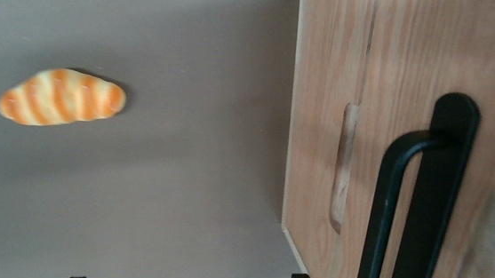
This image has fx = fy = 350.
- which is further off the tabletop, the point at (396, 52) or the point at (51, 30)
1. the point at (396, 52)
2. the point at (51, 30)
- 1. the point at (396, 52)
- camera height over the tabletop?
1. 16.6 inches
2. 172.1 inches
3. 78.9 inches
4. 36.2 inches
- 1. 16.6 inches
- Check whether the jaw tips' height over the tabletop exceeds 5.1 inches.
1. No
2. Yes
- 2. Yes
